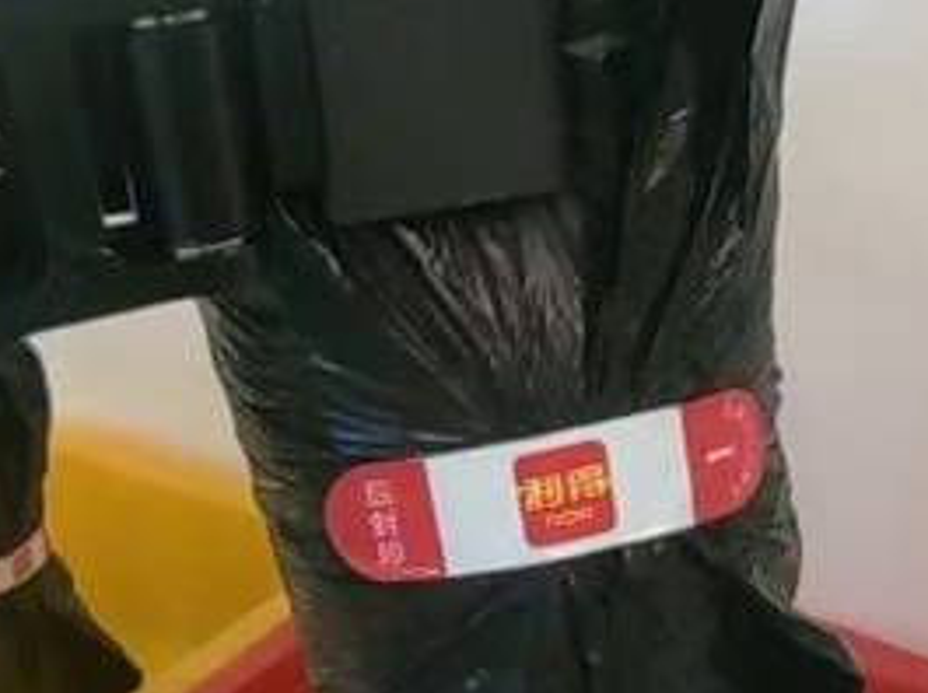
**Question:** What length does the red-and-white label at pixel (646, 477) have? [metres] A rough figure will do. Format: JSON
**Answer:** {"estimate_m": 0.04}

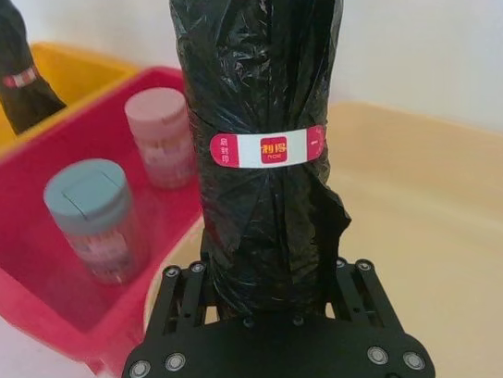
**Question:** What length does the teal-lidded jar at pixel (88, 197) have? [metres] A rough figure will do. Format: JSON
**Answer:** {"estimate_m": 0.09}

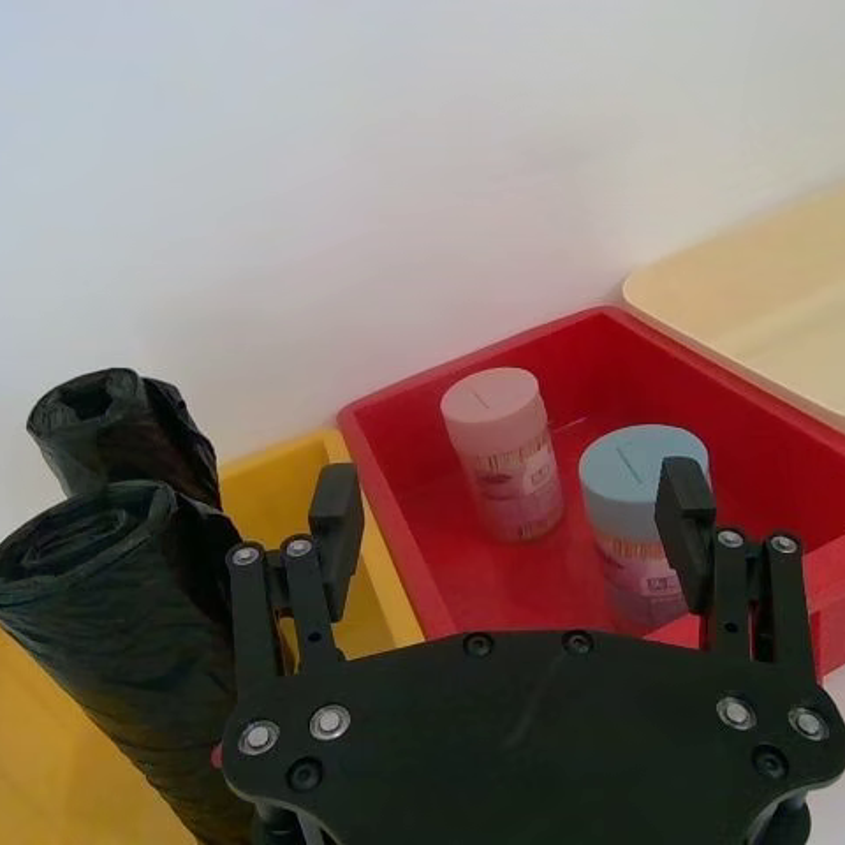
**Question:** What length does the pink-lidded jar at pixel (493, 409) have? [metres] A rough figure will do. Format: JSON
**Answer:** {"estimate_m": 0.10}

